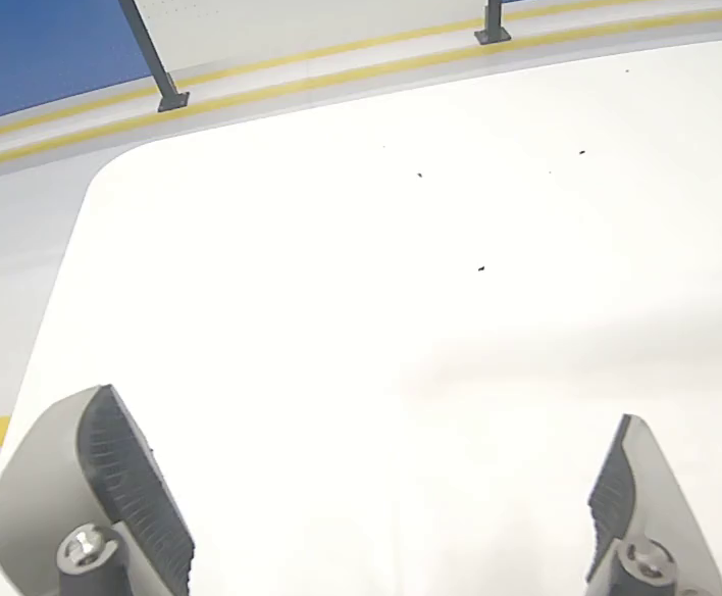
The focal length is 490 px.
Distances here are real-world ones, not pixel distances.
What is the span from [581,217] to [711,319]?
0.305ft

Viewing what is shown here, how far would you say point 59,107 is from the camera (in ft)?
7.918

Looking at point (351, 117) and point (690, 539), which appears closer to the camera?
point (690, 539)

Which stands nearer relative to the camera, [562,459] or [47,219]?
[562,459]

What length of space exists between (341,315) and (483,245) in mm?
91

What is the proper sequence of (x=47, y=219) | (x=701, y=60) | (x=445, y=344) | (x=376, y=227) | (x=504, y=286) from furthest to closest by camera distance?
1. (x=47, y=219)
2. (x=701, y=60)
3. (x=376, y=227)
4. (x=504, y=286)
5. (x=445, y=344)

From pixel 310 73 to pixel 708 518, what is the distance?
7.470 feet

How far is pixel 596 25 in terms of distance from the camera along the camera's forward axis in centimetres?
212.7

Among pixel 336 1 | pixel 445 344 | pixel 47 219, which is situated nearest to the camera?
pixel 445 344

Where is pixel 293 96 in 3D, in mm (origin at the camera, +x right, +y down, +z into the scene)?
(-270, -796, 2104)

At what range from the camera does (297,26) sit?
219.5 centimetres

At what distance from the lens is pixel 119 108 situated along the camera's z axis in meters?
2.331

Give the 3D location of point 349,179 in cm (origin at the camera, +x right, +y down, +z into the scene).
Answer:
(-0.7, -7.7, 34.0)

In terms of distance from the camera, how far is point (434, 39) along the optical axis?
222.6 centimetres

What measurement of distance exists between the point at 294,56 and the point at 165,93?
58.4 centimetres

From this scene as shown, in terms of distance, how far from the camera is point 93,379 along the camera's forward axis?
9.72 inches

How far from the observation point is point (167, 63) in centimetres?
226.0

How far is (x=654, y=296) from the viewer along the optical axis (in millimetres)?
236

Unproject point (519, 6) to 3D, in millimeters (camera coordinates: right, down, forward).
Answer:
(687, -1253, 2290)

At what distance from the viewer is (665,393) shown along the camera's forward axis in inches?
7.48

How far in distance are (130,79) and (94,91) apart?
181 mm

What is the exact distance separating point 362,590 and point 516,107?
1.116ft

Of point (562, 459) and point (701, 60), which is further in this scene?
point (701, 60)
